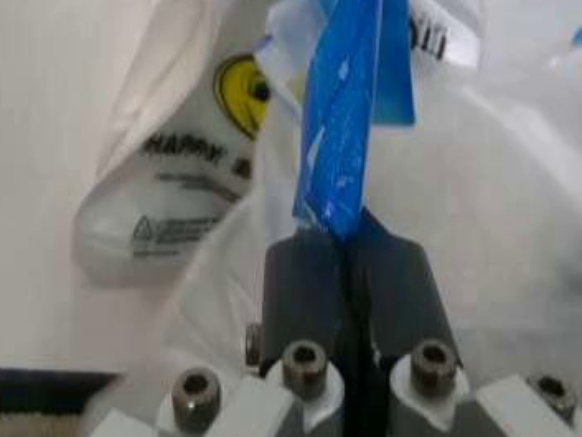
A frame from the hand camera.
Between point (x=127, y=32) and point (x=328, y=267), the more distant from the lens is point (x=127, y=32).
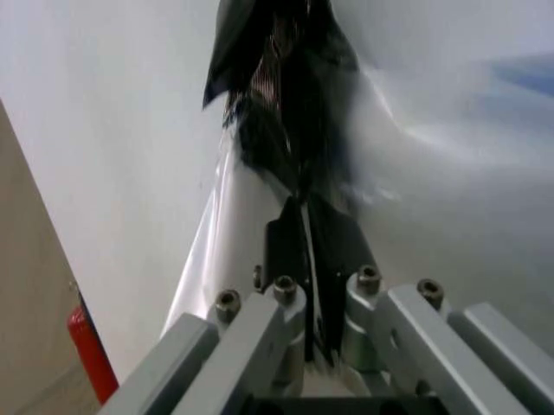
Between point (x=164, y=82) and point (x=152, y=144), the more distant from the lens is point (x=152, y=144).
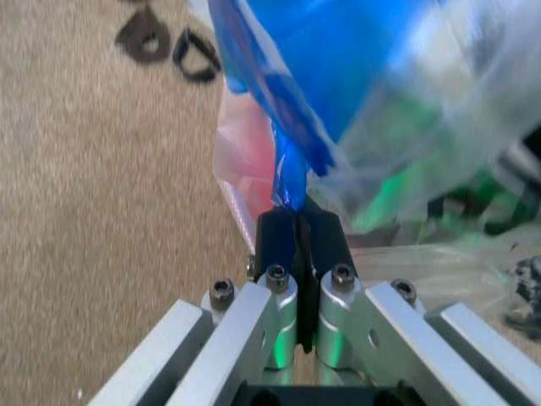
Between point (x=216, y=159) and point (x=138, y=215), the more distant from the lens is point (x=216, y=159).
